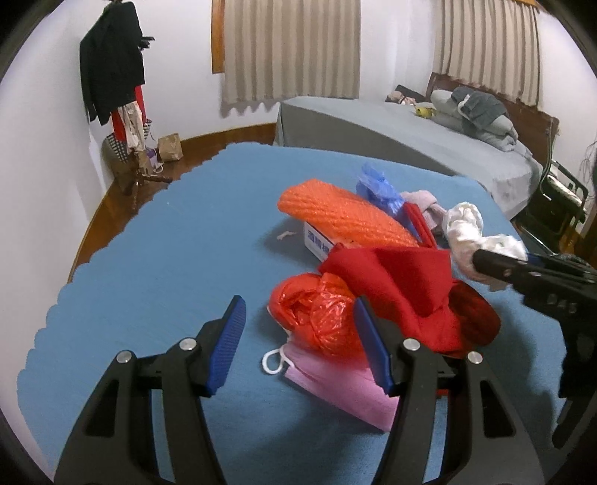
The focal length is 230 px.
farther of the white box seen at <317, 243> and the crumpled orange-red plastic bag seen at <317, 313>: the white box
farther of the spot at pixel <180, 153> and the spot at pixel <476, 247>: the spot at pixel <180, 153>
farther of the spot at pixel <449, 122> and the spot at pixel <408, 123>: the spot at pixel <449, 122>
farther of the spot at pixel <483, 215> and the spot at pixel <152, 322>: the spot at pixel <483, 215>
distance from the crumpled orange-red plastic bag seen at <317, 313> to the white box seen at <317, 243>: 0.085 metres
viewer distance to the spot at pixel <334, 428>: 0.102 metres
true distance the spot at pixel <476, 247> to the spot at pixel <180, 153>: 2.322 metres
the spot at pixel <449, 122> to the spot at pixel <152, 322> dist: 2.064 metres
